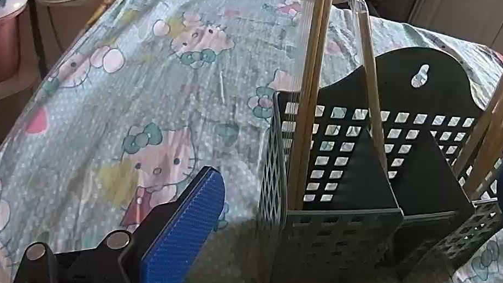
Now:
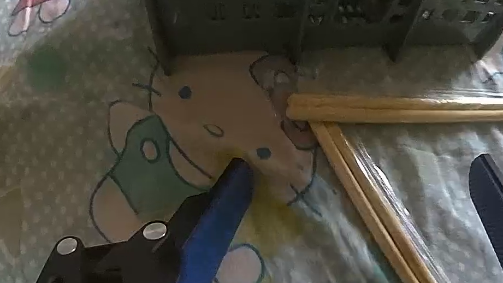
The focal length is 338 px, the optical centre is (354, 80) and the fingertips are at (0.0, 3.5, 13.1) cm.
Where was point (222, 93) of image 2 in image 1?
out of view
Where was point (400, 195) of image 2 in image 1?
out of view
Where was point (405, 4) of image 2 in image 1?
[411, 260]
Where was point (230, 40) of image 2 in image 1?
[307, 280]
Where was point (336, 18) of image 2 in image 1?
[370, 269]
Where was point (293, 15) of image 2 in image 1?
[347, 270]
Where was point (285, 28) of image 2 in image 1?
[341, 274]
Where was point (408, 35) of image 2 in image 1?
[411, 270]
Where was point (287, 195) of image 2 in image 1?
out of view
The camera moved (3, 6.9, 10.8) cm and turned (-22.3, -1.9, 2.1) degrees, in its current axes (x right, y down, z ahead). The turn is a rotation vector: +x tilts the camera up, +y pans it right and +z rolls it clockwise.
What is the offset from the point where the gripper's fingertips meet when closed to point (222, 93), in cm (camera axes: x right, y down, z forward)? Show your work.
In image 1: out of view, so can't triangulate
Depth by eye ≈ 12.8 cm
Right of the camera ≈ -5.3 cm
Down from the camera ≈ 0.5 cm
Offset = (right, down, depth) - fingertips = (-5.3, 0.5, 12.8) - (0.0, 3.5, 13.1) = (-5.3, -3.0, -0.3) cm
Is that point where the fingertips would close? no
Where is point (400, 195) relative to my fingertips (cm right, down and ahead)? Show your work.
In image 1: out of view, so can't triangulate
Depth by eye ≈ 12.7 cm
Right of the camera ≈ 1.8 cm
Down from the camera ≈ 4.5 cm
Offset = (right, down, depth) - fingertips = (1.8, 4.5, 12.7) - (0.0, 3.5, 13.1) = (1.8, 1.0, -0.4) cm
Is that point where the fingertips would close? yes
